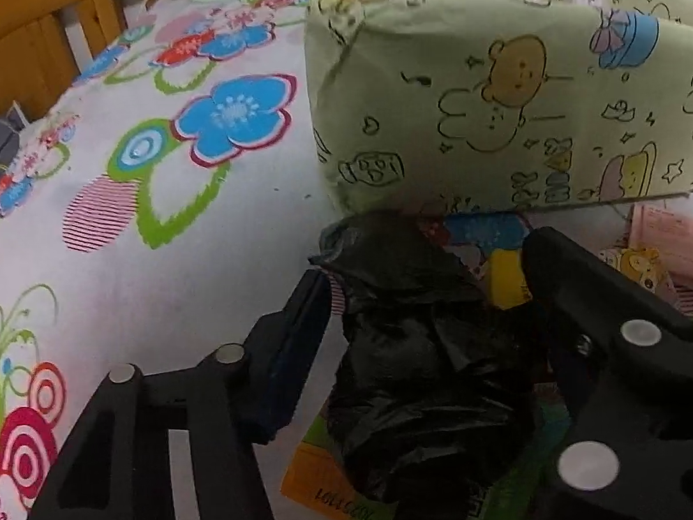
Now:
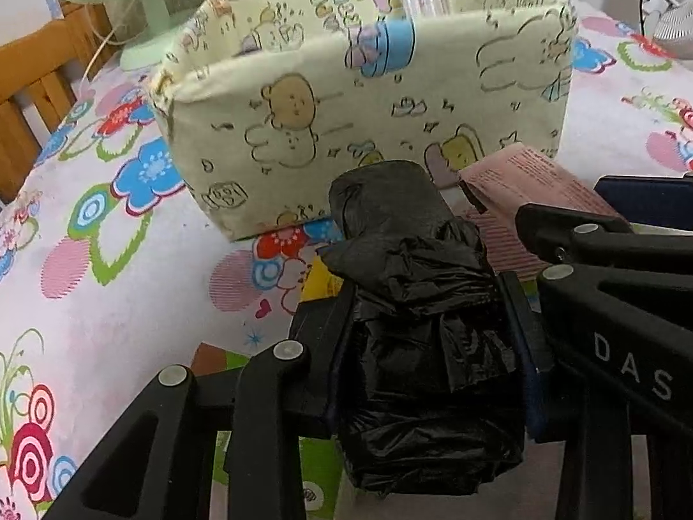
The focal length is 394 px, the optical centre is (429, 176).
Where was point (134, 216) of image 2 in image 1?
[203, 166]
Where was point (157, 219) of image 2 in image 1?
[237, 175]
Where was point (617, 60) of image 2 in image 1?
out of view
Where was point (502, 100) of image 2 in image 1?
[689, 125]
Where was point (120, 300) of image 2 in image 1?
[176, 272]
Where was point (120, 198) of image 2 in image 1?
[184, 140]
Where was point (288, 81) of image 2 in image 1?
[525, 43]
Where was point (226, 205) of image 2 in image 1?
[368, 180]
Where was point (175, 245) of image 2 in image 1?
[261, 214]
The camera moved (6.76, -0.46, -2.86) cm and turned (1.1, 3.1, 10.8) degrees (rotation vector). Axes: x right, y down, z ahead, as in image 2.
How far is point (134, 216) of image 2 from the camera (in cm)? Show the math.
Match in image 1: (203, 166)
Lens distortion: too large to triangulate
Depth ~ 21.0 cm
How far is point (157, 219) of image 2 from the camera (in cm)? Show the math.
Match in image 1: (237, 175)
Lens distortion: too large to triangulate
Depth ~ 20.7 cm
